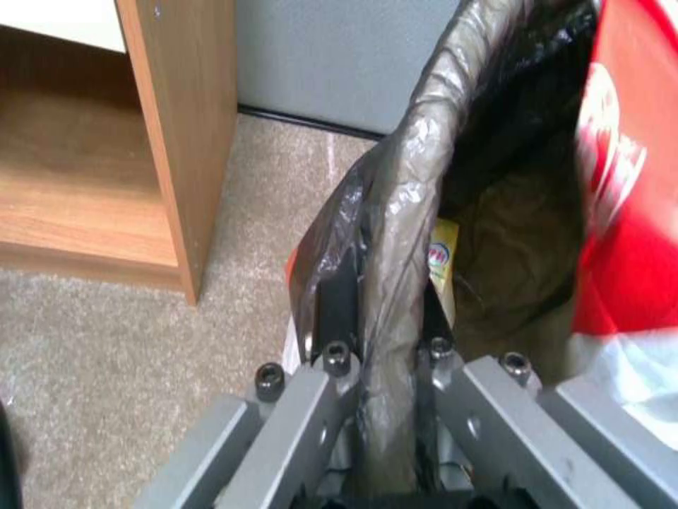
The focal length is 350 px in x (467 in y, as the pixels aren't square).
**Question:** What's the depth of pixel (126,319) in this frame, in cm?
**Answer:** It's about 39.7 centimetres away.

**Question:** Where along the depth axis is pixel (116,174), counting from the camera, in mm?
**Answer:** Its depth is about 403 millimetres.

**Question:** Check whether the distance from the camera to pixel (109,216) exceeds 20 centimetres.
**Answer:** yes

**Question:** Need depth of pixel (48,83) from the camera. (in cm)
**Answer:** Close to 44.0 centimetres.

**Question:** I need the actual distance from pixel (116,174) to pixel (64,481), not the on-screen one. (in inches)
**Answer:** It comes to 9.6 inches.

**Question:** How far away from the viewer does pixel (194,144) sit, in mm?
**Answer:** Roughly 338 millimetres from the viewpoint.

